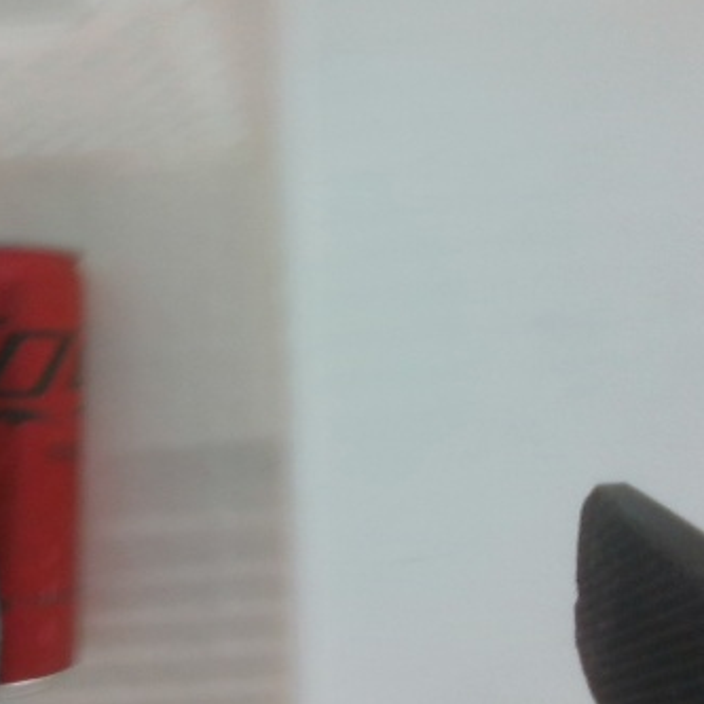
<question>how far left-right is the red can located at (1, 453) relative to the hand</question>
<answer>Best guess: 89 mm to the left.</answer>
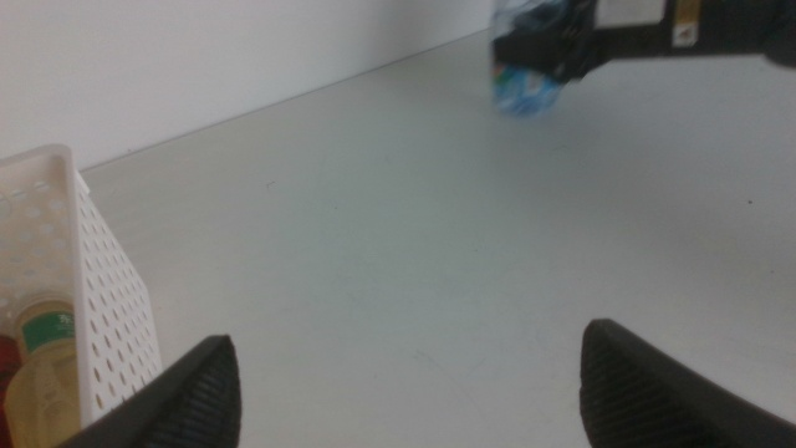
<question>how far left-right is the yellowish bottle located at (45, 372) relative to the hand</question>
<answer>Best guess: 227 mm to the left.</answer>
